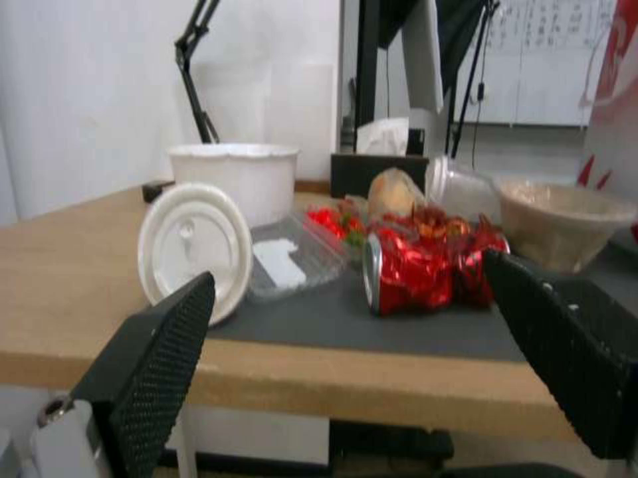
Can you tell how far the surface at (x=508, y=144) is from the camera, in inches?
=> 110.7 in.
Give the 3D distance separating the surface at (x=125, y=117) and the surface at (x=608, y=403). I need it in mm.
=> 991 mm.
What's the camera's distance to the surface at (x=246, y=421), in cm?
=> 103.1 cm.
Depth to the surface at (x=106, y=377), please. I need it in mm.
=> 71 mm.
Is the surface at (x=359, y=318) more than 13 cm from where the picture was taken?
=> Yes.
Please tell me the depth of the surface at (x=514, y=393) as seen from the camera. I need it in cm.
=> 21.6 cm.
